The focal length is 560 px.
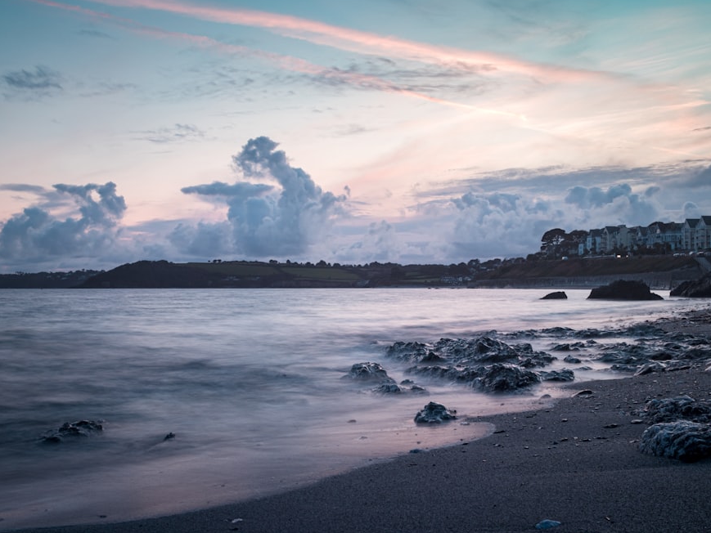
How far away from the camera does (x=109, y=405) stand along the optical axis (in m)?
10.7

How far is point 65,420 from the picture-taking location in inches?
374

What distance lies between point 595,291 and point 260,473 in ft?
181

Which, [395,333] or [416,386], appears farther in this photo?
[395,333]

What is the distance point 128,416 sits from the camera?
970 centimetres

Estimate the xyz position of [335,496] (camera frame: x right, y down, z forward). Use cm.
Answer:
(-17, 204, 496)

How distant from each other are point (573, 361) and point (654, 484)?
9.87 m

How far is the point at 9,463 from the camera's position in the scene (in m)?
7.06

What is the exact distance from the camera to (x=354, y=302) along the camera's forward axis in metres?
62.4

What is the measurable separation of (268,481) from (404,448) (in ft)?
5.78

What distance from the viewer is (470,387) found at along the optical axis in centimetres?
1105

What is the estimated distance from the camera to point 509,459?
5.57 metres

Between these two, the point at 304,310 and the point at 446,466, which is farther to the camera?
the point at 304,310

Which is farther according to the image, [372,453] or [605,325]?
[605,325]

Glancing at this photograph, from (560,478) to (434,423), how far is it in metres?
3.28

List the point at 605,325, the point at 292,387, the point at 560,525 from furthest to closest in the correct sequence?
1. the point at 605,325
2. the point at 292,387
3. the point at 560,525

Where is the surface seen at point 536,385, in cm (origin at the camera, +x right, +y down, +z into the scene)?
(343, 226, 1060)

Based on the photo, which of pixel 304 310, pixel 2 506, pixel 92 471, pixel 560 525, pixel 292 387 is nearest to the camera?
pixel 560 525

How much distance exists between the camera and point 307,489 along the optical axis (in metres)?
5.25

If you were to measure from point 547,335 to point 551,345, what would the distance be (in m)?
3.15

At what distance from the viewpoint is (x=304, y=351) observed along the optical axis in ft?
62.6

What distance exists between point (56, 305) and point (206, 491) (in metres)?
52.9

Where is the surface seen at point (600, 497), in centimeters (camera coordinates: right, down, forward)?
(180, 169, 409)
